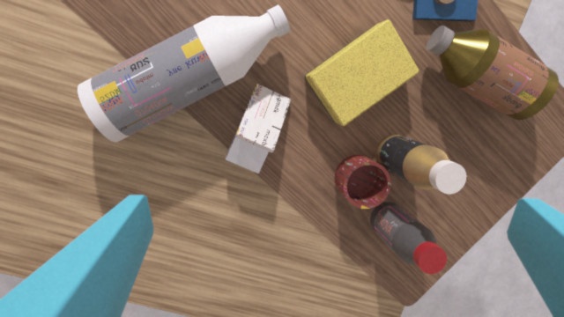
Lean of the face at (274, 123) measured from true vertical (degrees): 53
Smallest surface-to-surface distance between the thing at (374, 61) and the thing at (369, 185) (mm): 46
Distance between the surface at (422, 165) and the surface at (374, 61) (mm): 131
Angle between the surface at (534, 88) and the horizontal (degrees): 6
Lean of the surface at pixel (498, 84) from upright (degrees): 57
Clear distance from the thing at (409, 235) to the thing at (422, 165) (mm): 44
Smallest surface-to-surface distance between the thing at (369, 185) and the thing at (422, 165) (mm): 5
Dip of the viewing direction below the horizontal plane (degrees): 77
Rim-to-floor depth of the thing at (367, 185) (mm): 37
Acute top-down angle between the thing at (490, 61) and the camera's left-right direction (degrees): 27
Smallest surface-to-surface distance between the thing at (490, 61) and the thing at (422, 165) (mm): 79
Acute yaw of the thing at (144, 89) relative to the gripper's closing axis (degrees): 27
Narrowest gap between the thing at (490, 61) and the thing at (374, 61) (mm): 23
